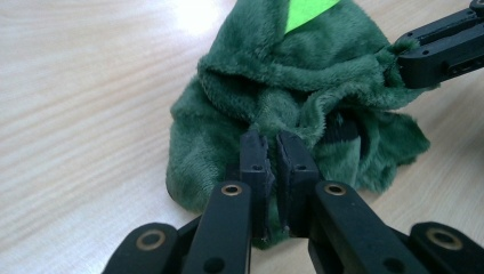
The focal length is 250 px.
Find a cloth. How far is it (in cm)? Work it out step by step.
Location: (306, 81)
Endpoints: (173, 107), (409, 102)
Span in pixels = sqrt((409 - 173)^2 + (107 - 102)^2) = 236 px
True span: about 13.2 cm
Distance = focal length * true span / span in pixels = 250 * 13.2 / 236 = 14.0 cm
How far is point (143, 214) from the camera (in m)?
0.144
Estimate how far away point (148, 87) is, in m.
0.187
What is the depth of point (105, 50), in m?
0.197
